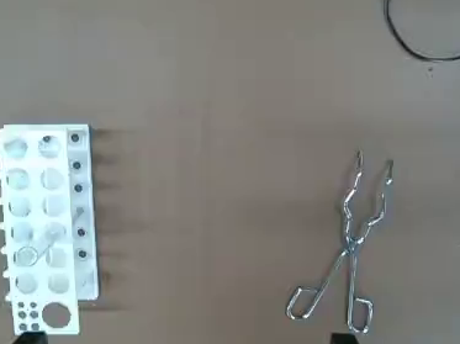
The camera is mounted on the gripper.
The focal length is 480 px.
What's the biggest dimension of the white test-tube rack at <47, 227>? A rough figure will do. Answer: 22 centimetres
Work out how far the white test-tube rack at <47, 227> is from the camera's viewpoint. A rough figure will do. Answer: 49 centimetres
